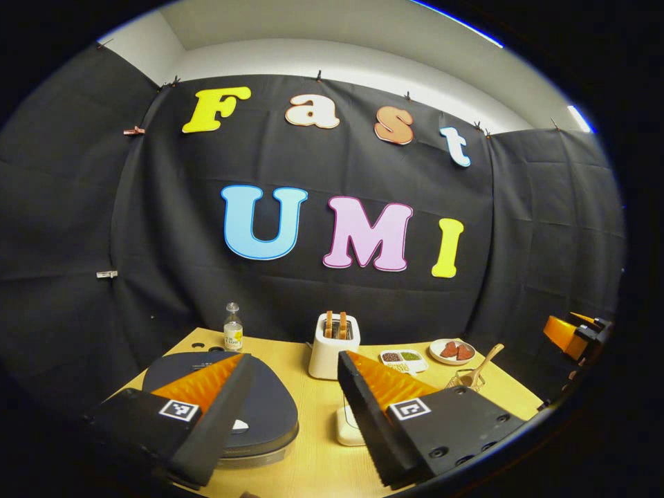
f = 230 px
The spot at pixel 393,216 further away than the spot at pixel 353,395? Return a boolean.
true
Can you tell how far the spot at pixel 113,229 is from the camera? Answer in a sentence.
The depth is 57 cm.
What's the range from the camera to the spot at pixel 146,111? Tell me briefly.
About 58 cm.
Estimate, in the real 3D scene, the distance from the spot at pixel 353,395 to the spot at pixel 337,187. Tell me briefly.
About 80 cm apart.
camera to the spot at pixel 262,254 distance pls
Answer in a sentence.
I'd estimate 77 cm.
